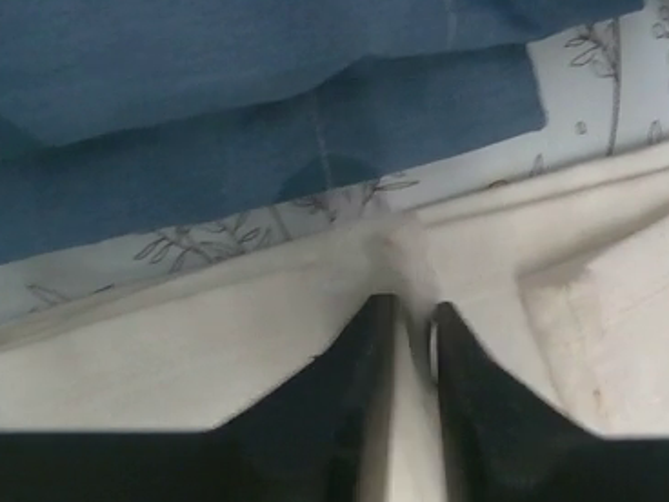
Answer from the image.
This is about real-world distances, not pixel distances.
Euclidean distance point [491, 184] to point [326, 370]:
8.0 cm
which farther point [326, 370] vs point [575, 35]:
Point [575, 35]
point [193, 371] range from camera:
16.7 cm
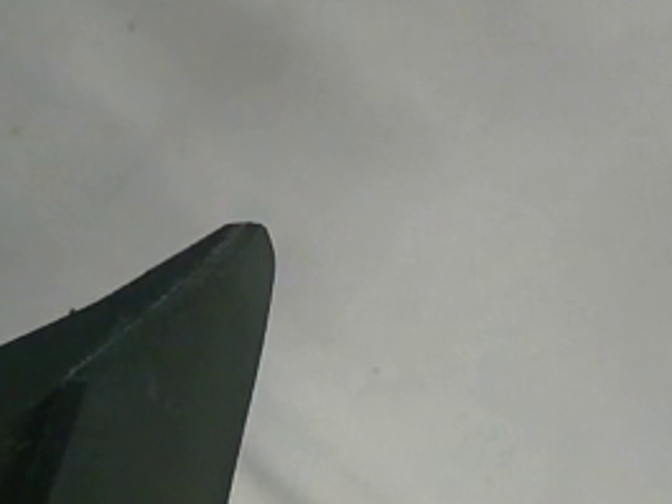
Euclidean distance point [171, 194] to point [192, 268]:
10.2 cm
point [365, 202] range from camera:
23.8 cm
